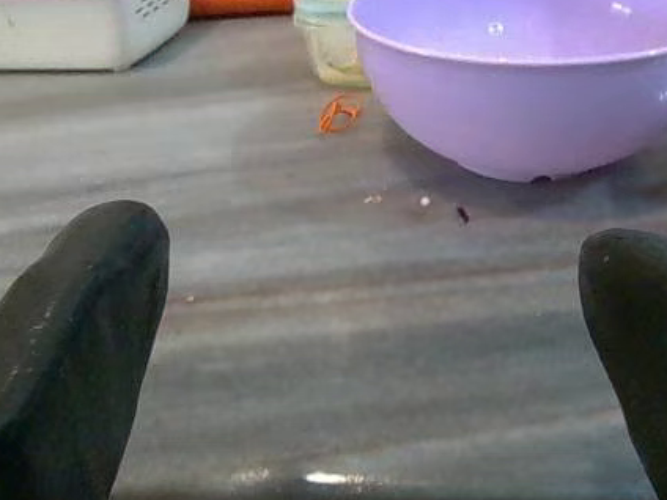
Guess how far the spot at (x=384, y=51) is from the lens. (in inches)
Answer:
That's 8.1 inches.
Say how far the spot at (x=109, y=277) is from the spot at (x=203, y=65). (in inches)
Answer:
It comes to 13.4 inches.
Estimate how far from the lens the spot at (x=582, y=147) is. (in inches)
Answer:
Approximately 8.0 inches.
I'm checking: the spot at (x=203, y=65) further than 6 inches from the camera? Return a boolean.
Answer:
true
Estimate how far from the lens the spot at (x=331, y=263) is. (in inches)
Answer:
Estimated at 8.5 inches.
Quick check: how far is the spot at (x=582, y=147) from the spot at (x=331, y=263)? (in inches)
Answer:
approx 3.5 inches
